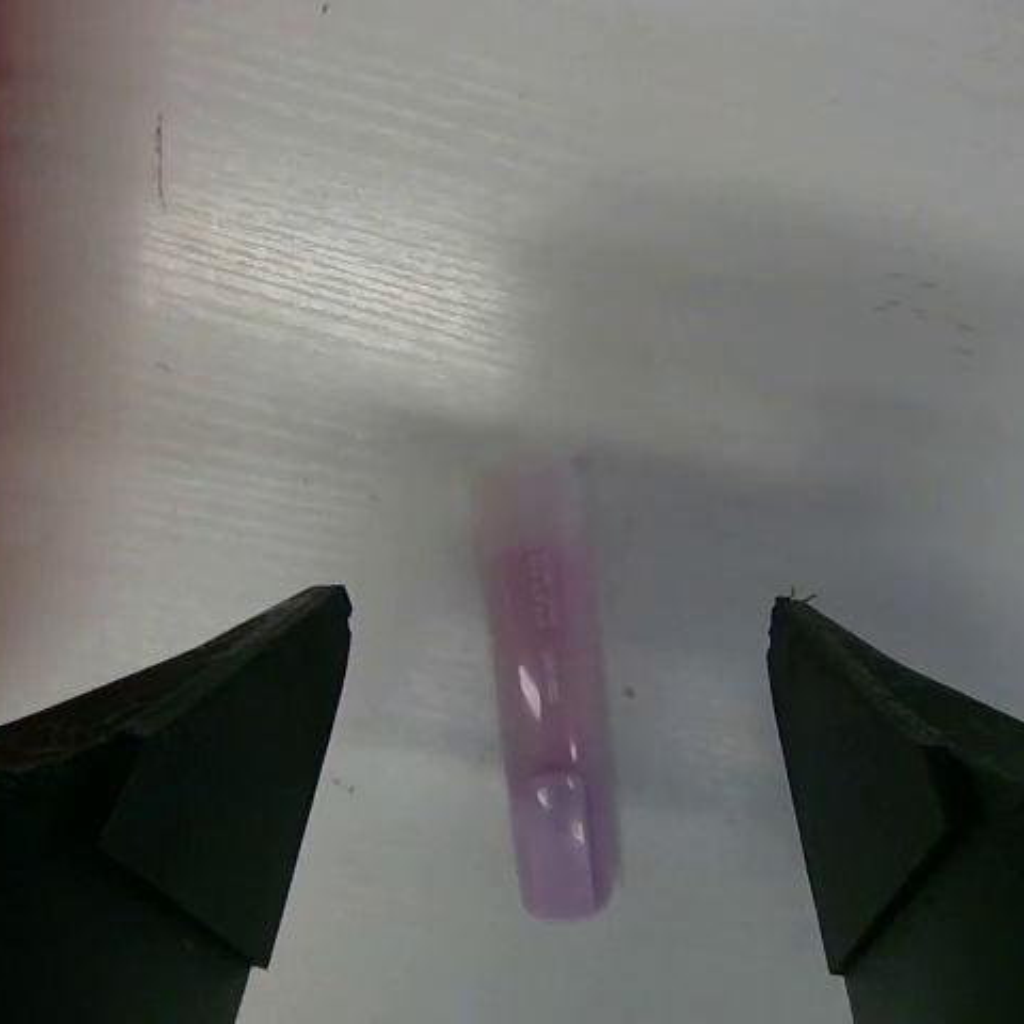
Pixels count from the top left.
- the purple marker located at (x=532, y=534) depth: 19 cm
- the purple marker located at (x=532, y=534) length estimate: 11 cm
